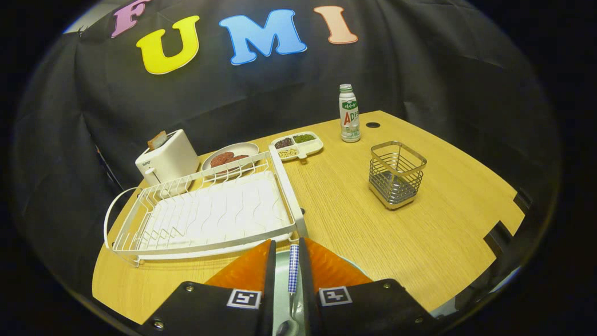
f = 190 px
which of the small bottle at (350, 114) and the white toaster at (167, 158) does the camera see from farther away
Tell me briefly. The small bottle is further away.
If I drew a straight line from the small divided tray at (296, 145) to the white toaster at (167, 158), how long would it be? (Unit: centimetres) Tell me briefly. About 38.6 centimetres apart.
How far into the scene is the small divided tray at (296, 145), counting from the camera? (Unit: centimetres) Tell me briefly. The small divided tray at (296, 145) sits about 57.5 centimetres away.
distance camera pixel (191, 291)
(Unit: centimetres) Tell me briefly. About 5.5 centimetres.
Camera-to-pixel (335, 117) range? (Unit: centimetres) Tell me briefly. It's roughly 89.4 centimetres from the lens.
